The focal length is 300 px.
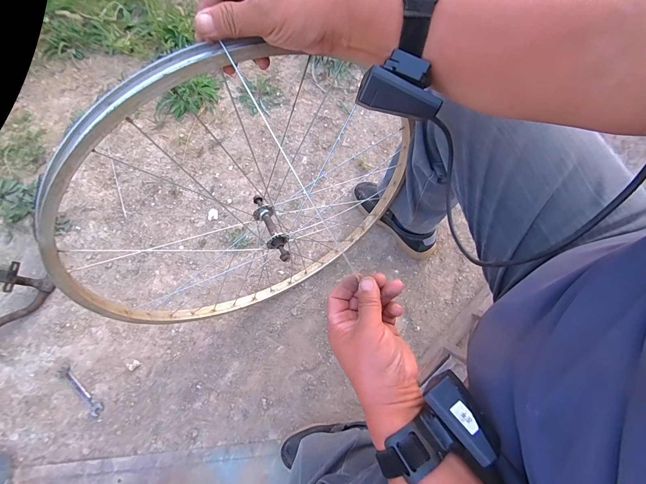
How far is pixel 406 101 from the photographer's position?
0.842ft

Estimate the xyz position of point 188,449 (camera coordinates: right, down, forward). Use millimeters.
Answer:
(-297, 459, 659)

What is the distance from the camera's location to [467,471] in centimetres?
25.1

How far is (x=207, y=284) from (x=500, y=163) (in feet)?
2.307

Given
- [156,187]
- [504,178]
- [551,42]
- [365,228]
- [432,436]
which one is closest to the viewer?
[551,42]

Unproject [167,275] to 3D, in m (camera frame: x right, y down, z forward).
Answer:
(-0.414, 0.089, 0.793)

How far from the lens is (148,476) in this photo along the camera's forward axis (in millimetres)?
634

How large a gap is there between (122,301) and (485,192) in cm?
84.4

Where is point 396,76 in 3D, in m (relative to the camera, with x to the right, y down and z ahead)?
(0.061, -0.137, 0.246)

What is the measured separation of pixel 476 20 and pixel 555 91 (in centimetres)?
8.0

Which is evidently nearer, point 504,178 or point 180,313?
point 504,178

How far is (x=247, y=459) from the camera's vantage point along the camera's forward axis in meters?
0.656

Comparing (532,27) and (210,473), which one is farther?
(210,473)

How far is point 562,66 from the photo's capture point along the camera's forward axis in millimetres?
211

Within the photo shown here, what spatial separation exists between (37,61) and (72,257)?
728 millimetres

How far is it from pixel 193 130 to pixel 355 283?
2.775 ft

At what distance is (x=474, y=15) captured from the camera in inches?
8.57

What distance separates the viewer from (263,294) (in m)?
0.742

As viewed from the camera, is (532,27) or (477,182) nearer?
(532,27)

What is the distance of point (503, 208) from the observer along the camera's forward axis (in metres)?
0.372

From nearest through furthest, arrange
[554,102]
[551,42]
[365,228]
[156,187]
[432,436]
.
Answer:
[551,42], [554,102], [432,436], [365,228], [156,187]

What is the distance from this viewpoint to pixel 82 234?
81.9 centimetres

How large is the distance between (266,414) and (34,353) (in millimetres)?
579
